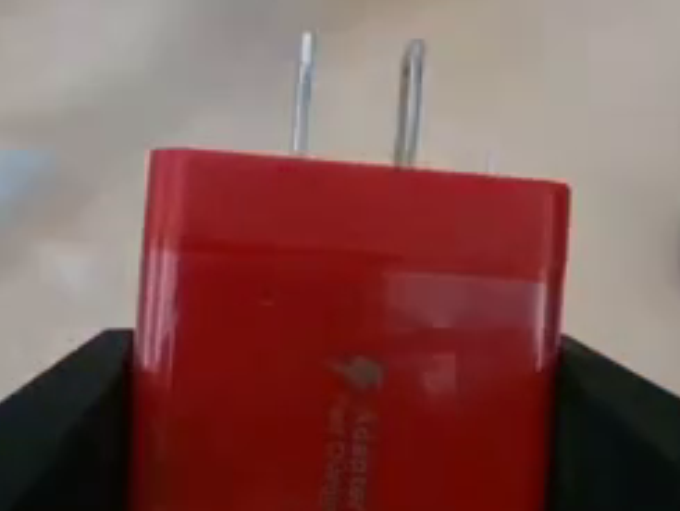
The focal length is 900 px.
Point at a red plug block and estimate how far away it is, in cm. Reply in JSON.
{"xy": [348, 340], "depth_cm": 9.3}
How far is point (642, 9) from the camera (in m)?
0.322
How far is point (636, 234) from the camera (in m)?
0.297
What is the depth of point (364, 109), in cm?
32.8
